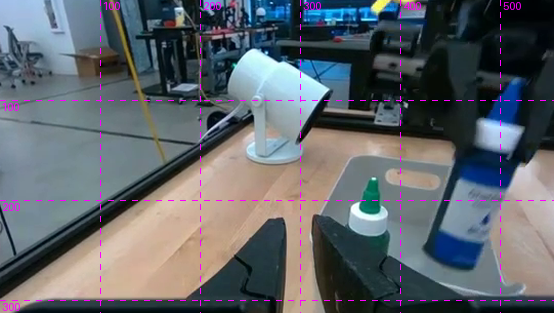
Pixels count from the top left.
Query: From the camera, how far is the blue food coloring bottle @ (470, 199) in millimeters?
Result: Approx. 204 millimetres
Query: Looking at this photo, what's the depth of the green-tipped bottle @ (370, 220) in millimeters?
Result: Approx. 237 millimetres
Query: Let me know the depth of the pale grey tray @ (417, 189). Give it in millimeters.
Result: Approx. 382 millimetres
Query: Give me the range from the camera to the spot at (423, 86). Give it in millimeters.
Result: Approx. 248 millimetres
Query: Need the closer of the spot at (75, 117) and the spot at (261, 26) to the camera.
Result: The spot at (75, 117)
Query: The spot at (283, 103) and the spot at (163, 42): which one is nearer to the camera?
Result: The spot at (283, 103)
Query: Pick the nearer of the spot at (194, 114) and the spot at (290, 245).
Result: The spot at (290, 245)
